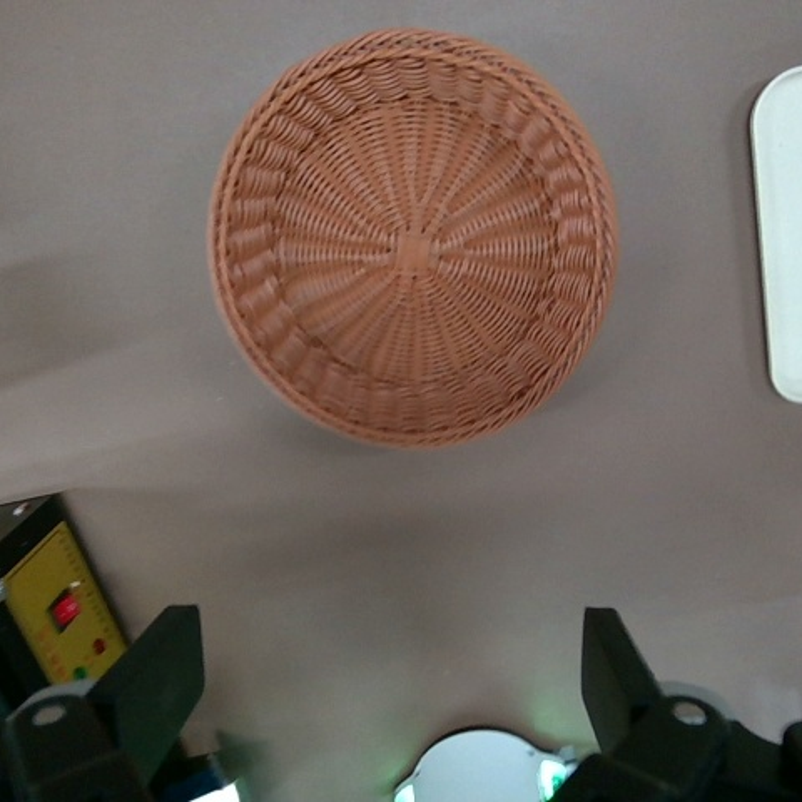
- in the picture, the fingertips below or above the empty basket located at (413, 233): Below.
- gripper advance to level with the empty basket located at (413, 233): 35.9 centimeters.
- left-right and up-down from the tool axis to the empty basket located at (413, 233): Left by 1.0 centimeters / up by 13.0 centimeters.
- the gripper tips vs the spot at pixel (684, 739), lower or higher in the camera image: Higher.
